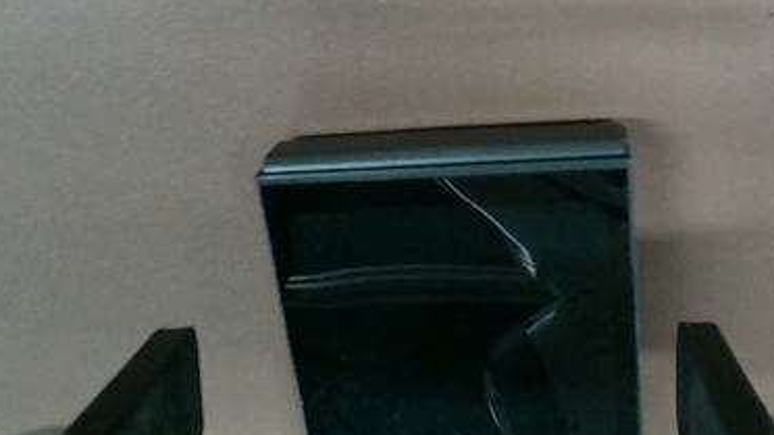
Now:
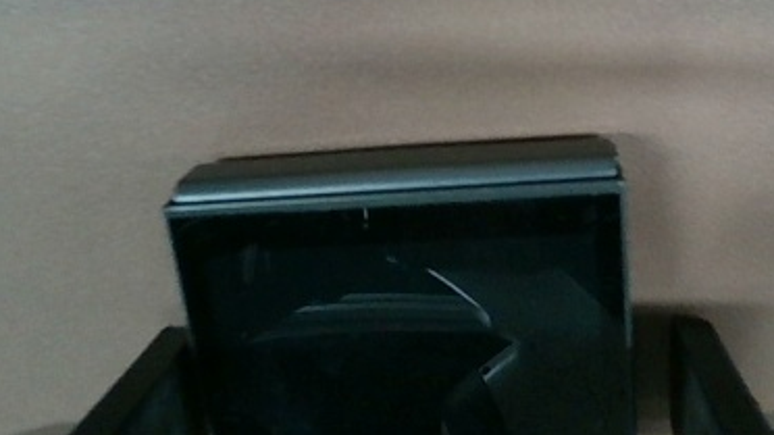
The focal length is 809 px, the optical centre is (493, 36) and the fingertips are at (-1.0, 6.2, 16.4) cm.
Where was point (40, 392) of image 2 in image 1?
[145, 324]
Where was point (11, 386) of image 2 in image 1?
[121, 314]
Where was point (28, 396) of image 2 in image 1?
[134, 327]
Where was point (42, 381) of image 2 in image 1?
[148, 314]
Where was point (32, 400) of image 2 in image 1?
[138, 327]
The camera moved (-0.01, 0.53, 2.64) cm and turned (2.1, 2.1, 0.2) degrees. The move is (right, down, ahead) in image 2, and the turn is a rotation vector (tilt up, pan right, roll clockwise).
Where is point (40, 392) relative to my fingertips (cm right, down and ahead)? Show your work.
In image 1: (145, 324)
Lens distortion: small
With the camera's turn undone = (145, 324) rotated by (-2.1, -2.1, -0.2) degrees = (105, 364)
Disparity in x = 105 − 40 = 65 px
Pixels from centre = 105 − 493 = -388 px
Depth = (focal length × move right − pixels from centre × move ahead) / disparity = (809 × (-0.01) − (-388) × 2.64) / 65 = (-8.09 − (-1024.32)) / 65 = 1016.23 / 65 = 15.6 cm
Right of the camera = (x − centre x) × depth / focal length = (40 − 493) × 15.6 / 809 = -8.7 cm
Down from the camera = (y − centre y) × depth / focal length = (392 − 36) × 15.6 / 809 = 6.9 cm
From the fingertips = (right, down, depth) − fingertips = (-8.7, 6.9, 15.6) − (-1.0, 6.2, 16.4) = (-7.7, 0.7, -0.8) cm
Is that point where the fingertips would close? no
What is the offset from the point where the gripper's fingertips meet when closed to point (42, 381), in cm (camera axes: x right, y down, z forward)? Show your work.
In image 1: (148, 314)
Lens distortion: small
With the camera's turn undone = (148, 314) rotated by (-2.1, -2.1, -0.2) degrees = (108, 354)
Disparity in x = 108 − 42 = 66 px
Pixels from centre = 108 − 493 = -385 px
Depth = (focal length × move right − pixels from centre × move ahead) / disparity = (809 × (-0.01) − (-385) × 2.64) / 66 = (-8.09 − (-1016.4)) / 66 = 1008.31 / 66 = 15.3 cm
Right of the camera = (x − centre x) × depth / focal length = (42 − 493) × 15.3 / 809 = -8.5 cm
Down from the camera = (y − centre y) × depth / focal length = (381 − 36) × 15.3 / 809 = 6.5 cm
From the fingertips = (right, down, depth) − fingertips = (-8.5, 6.5, 15.3) − (-1.0, 6.2, 16.4) = (-7.5, 0.3, -1.1) cm
Is that point where the fingertips would close? no
